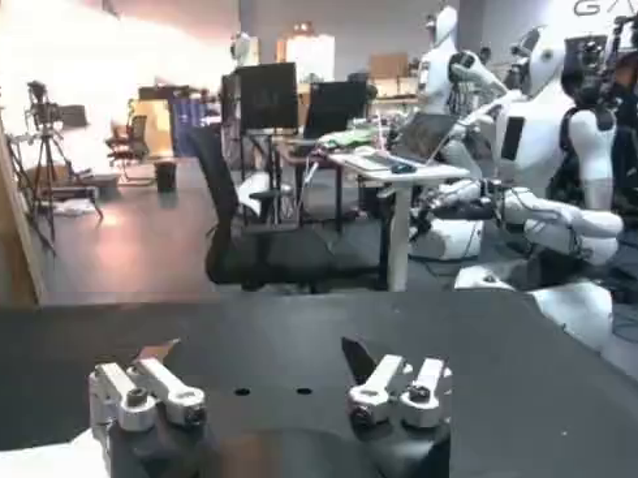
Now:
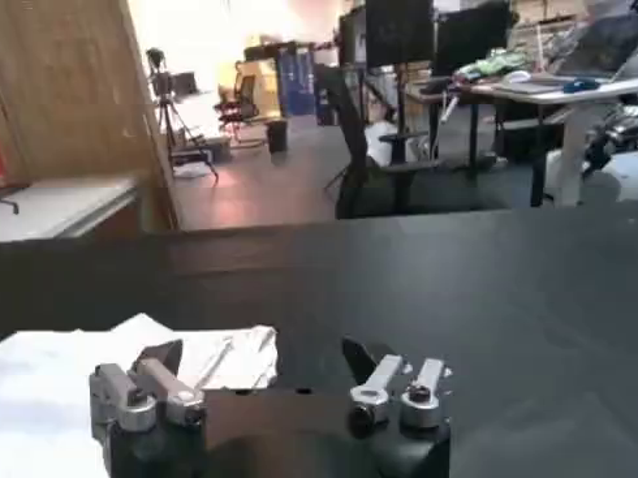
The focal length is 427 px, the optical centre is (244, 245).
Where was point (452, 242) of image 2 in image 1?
[254, 333]
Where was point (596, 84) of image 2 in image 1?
[414, 168]
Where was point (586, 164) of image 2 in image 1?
[414, 230]
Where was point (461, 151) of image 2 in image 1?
[329, 205]
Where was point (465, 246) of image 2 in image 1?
[264, 338]
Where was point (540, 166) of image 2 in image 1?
[387, 226]
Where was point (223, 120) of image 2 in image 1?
[113, 156]
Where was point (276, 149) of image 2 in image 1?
[164, 190]
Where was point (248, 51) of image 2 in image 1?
[142, 90]
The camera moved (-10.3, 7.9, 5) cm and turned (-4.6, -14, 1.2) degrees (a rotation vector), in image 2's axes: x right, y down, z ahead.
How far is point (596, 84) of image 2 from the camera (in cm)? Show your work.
Match in image 1: (414, 168)
Lens distortion: too large to triangulate
Estimated depth ≈ 127.6 cm
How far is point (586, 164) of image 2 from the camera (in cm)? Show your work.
Match in image 1: (414, 230)
Lens distortion: too large to triangulate
Estimated depth ≈ 162.2 cm
